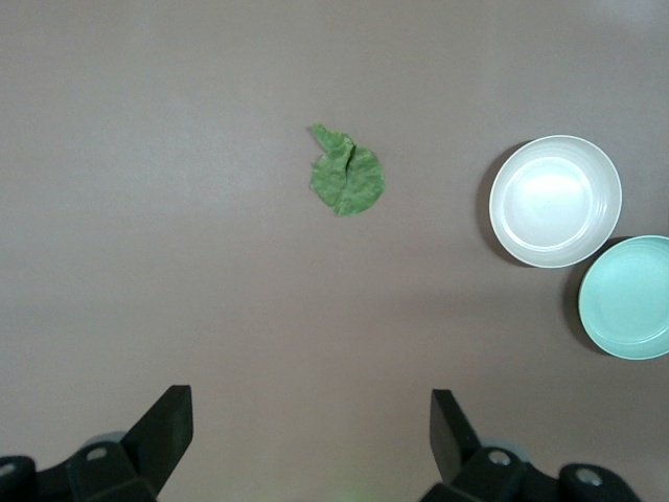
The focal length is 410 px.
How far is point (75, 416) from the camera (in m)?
0.686
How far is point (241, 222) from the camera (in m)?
0.637
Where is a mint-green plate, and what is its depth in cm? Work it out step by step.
Location: (623, 297)
Edges: (624, 241), (624, 357)
Span in the image = 357 - 241 = 116 px
Real span: about 18.7 cm
Depth = focal length * real span / span in the image = 410 * 18.7 / 116 = 66.1 cm
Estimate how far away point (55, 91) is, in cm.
61.0
